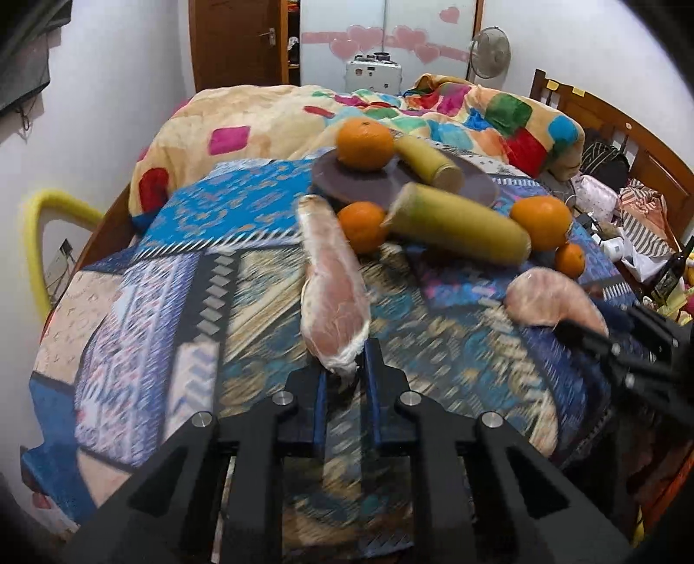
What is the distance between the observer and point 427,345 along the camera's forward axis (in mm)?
140

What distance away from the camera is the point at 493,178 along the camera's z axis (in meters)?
0.30

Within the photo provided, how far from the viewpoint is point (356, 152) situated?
255 millimetres

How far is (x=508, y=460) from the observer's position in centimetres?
4.7

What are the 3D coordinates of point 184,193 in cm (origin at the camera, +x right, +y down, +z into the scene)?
(-19.7, -10.4, 26.7)

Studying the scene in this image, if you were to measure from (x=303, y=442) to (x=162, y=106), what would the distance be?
95.00 inches

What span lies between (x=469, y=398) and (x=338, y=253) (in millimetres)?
99

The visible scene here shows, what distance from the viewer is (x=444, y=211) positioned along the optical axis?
149 mm

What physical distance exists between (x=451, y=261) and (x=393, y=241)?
4.8 centimetres

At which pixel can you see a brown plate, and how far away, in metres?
(378,187), 0.255 metres

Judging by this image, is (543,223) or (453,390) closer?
(453,390)

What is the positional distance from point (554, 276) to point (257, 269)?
0.21 meters

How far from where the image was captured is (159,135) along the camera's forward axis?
18.67 inches

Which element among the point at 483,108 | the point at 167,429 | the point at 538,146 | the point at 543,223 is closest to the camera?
the point at 167,429

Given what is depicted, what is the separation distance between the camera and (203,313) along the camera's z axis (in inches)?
5.99

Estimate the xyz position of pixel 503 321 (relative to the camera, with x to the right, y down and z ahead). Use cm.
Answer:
(10.0, 2.7, 15.0)

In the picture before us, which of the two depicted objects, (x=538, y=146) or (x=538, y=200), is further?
(x=538, y=146)

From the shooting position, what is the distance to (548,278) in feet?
0.48

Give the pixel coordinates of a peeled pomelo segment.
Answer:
(332, 282)

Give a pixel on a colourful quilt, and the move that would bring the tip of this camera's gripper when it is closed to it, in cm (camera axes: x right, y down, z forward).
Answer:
(269, 113), offset (-18.5, -42.8, 39.3)
